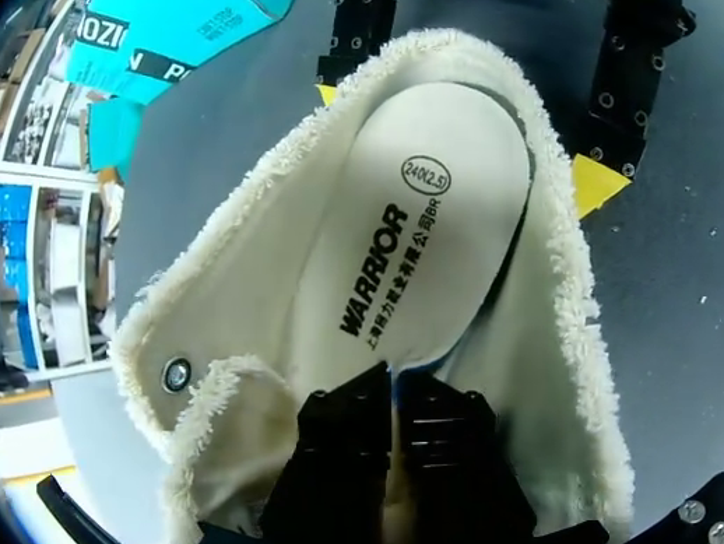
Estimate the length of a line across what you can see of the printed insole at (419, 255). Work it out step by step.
True span ≈ 6.2 cm
Edges: (324, 217), (490, 284)
Span in the image = sqrt((490 - 324)^2 + (284 - 217)^2) = 179 px
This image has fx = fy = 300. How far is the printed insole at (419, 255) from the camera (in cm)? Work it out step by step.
Depth = focal length * true span / span in the image = 300 * 6.2 / 179 = 10.4 cm
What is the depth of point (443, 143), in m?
0.093
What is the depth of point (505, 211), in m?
0.089
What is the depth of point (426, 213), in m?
0.097
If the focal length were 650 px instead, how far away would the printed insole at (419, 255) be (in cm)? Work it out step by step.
Depth = focal length * true span / span in the image = 650 * 6.2 / 179 = 22.5 cm
